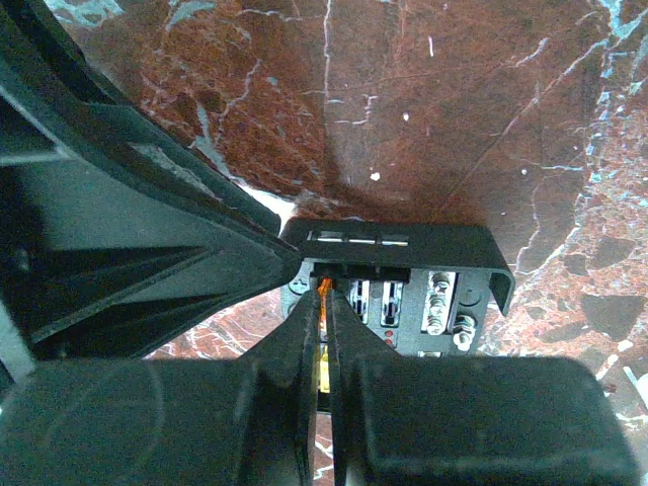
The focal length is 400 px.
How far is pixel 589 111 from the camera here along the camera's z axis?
13.3 cm

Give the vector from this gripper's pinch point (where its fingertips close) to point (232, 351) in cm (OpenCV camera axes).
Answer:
(-4.5, 3.9, 6.6)

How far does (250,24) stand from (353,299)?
0.341 feet

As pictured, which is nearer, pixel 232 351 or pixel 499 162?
pixel 499 162

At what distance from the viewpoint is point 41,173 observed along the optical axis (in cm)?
7.1

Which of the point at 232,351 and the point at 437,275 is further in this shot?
the point at 232,351

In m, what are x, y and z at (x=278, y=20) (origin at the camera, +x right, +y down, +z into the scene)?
(-0.016, -0.075, 0.131)

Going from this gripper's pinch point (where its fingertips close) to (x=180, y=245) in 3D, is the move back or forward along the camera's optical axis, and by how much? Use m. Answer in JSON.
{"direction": "back", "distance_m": 0.046}

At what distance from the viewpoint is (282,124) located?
0.488 ft

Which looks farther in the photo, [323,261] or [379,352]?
[323,261]

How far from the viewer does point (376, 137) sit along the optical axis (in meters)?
0.147

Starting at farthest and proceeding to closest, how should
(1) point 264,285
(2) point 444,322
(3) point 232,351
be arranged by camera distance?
(3) point 232,351, (2) point 444,322, (1) point 264,285

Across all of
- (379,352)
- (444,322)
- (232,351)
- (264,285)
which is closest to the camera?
(379,352)

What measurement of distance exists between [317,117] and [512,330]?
0.130m

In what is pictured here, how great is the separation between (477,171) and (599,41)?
5.3 centimetres

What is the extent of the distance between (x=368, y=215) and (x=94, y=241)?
0.102m

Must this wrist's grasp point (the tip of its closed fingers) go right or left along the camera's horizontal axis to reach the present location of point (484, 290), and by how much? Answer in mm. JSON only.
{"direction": "right", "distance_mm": 69}

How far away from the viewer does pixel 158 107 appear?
0.497ft

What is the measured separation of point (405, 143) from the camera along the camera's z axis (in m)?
0.146

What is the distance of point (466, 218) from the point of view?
158 mm

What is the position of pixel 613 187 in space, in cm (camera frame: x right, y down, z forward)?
(10.5, -2.1, 14.4)

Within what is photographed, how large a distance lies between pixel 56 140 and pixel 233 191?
0.064m

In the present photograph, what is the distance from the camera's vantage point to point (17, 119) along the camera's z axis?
0.063m

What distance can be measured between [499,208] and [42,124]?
0.477 ft

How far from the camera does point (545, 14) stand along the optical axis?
0.396 ft

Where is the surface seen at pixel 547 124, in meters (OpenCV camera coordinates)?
(0.076, -0.042, 0.137)

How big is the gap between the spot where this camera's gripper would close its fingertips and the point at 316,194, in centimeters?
4.1
